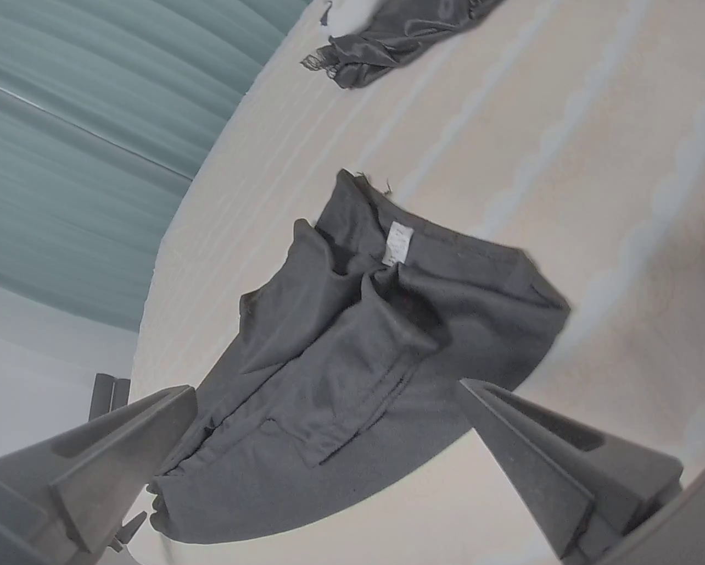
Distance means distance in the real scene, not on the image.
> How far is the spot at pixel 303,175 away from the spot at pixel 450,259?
24.9 centimeters.
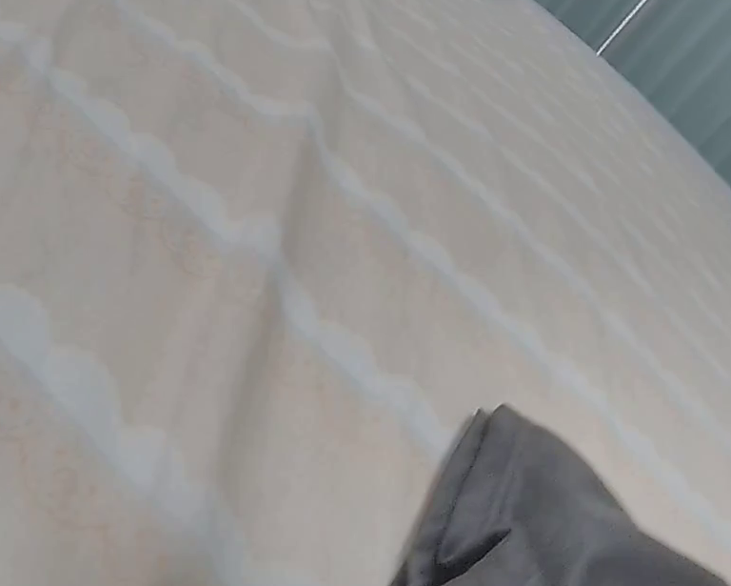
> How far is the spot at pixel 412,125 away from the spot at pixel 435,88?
8.2 centimeters.
